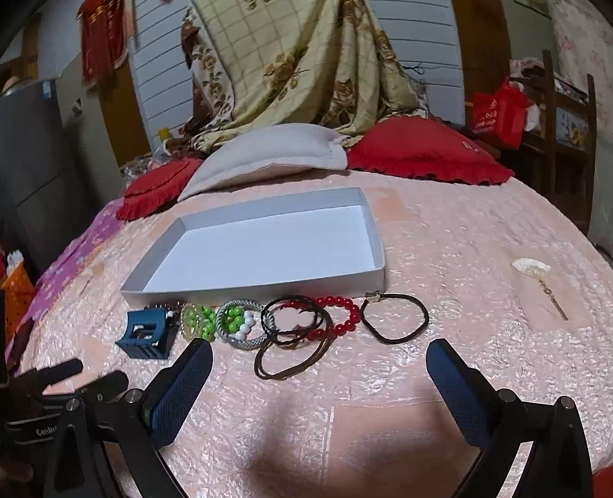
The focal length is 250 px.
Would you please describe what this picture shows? Two black gripper fingers reach over a bed with a shiny pink cover, where bracelets, dark bands and a blue claw-like clip lie in front of an empty white box, with pillows and a draped patterned cloth behind.
Distance of the empty white tray at column 272, row 292 from the lens? Answer in a sentence. Relative to the camera, the empty white tray at column 272, row 292 sits at a depth of 24.1 centimeters.
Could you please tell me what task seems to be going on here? The gripper seems to be tidying up small accessories, probably by placing them in the open box.
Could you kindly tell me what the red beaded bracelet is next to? The red beaded bracelet is next to a dark, looped cord or band, in front of the white box.
Report the point-to-point distance between the empty white tray at column 272, row 292 and the shell hairpin at column 531, row 265. Answer in a sentence. From the empty white tray at column 272, row 292 to the shell hairpin at column 531, row 265 it is 30.7 centimeters.
